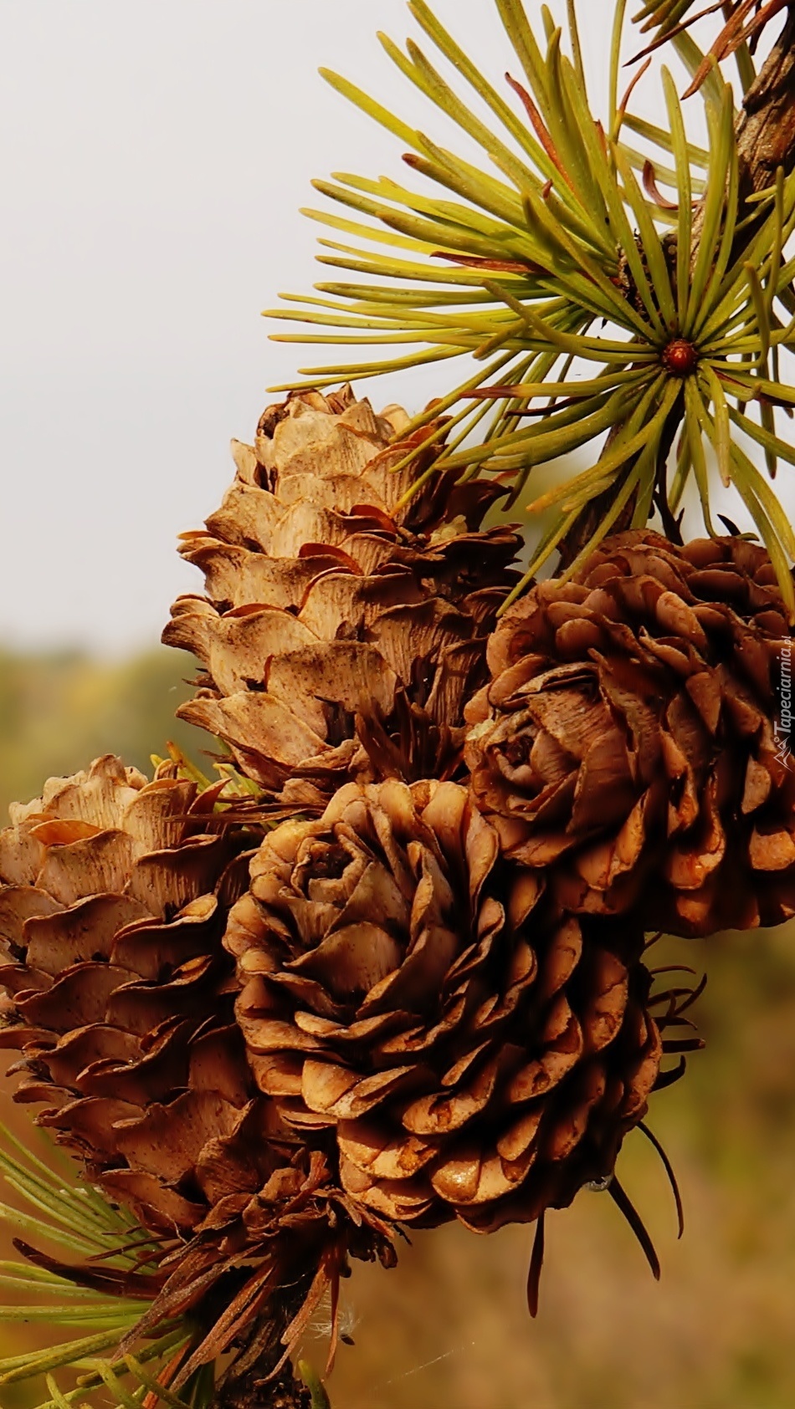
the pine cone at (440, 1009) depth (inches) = 4.7
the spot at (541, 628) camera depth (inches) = 4.8
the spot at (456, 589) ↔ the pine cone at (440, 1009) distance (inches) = 1.2
